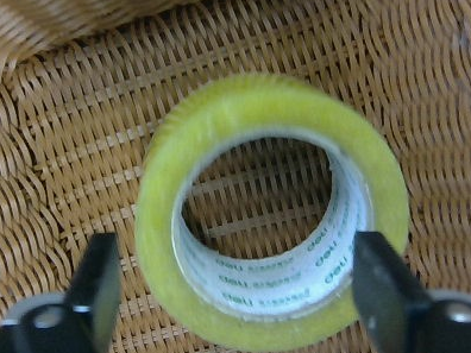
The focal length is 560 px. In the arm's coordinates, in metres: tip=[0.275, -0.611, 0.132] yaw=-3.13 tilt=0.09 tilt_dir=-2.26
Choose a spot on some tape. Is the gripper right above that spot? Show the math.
Tape: at (281, 302)
Where the gripper would land: (211, 165)
Offset right in the picture ≈ 0.027 m
Offset up in the picture ≈ -0.051 m
Picture right, in the arm's axes = (cos(yaw), sin(yaw)) = (cos(-3.13), sin(-3.13)) = (-1.000, -0.012)
Picture up, in the arm's axes = (-sin(yaw), cos(yaw)) = (0.012, -1.000)
Move = offset right × picture right + offset up × picture up = 0.027 × (-1.000, -0.012) + (-0.051) × (0.012, -1.000) = (-0.028, 0.051) m
Target = tip + move = (0.275, -0.611) + (-0.028, 0.051) = (0.247, -0.560) m
Length of the move = √((-0.028)² + 0.051²) = 0.058 m
Lined up (within 0.02 m)? 0.058 ≥ 0.02, so no
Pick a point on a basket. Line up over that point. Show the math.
Basket: at (25, 58)
Where the gripper would land: (211, 165)
Offset right in the picture ≈ -0.089 m
Offset up in the picture ≈ 0.055 m
Picture right, in the arm's axes = (cos(yaw), sin(yaw)) = (cos(-3.13), sin(-3.13)) = (-1.000, -0.012)
Picture up, in the arm's axes = (-sin(yaw), cos(yaw)) = (0.012, -1.000)
Move = offset right × picture right + offset up × picture up = -0.089 × (-1.000, -0.012) + 0.055 × (0.012, -1.000) = (0.090, -0.054) m
Target = tip + move = (0.275, -0.611) + (0.090, -0.054) = (0.365, -0.665) m
Length of the move = √(0.090² + (-0.054)²) = 0.105 m
Lined up before the move (within 0.02 m)? 0.105 ≥ 0.02, so no
